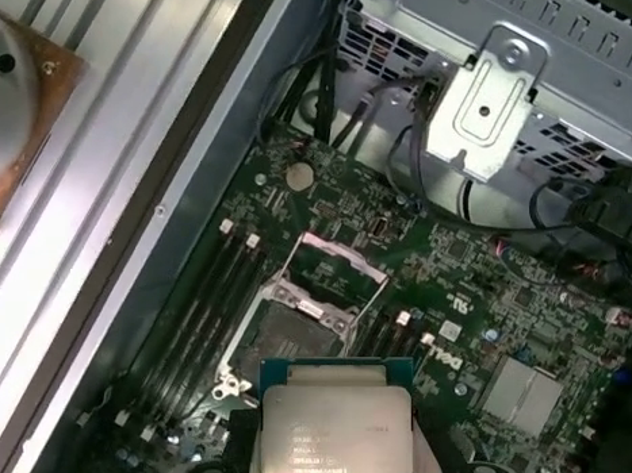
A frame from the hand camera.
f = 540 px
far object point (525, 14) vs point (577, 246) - Point (577, 246)
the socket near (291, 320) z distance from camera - 37.6 centimeters
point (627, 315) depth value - 38.4 centimeters
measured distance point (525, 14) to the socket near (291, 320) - 24.2 centimeters
